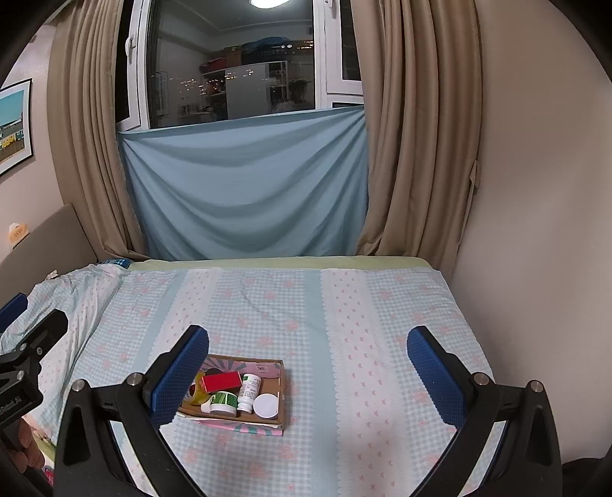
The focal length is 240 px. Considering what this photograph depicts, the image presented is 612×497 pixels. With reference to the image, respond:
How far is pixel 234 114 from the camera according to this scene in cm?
88.3

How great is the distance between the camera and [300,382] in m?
0.57

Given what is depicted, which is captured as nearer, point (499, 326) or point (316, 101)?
point (499, 326)

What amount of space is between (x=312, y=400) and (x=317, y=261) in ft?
1.92

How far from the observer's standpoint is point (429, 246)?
1037 mm

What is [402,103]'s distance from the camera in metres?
0.67

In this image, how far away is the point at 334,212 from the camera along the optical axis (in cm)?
114.2

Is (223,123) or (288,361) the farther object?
(223,123)

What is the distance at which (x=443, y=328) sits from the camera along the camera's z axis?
676mm

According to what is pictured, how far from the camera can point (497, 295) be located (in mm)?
703

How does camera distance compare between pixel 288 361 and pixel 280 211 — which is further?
pixel 280 211

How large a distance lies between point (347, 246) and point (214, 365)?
903 millimetres

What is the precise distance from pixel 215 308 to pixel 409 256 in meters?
0.88

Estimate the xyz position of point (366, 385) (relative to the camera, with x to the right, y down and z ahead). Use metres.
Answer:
(0.164, 0.344, 0.556)

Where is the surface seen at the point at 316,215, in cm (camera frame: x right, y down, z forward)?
(5.1, -21.5, 114.5)

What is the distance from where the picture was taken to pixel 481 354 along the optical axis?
1.866 ft

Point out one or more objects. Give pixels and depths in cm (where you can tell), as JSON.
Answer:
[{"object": "tape roll", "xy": [196, 396], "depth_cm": 48.5}, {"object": "wall", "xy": [536, 229]}, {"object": "green-labelled jar", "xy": [224, 402], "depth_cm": 46.7}, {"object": "bed", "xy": [383, 325], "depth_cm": 71.3}, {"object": "white round lid", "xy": [266, 405], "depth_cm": 48.5}, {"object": "shallow cardboard box", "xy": [280, 386], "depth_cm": 48.4}]

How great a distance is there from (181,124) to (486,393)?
127.1 cm
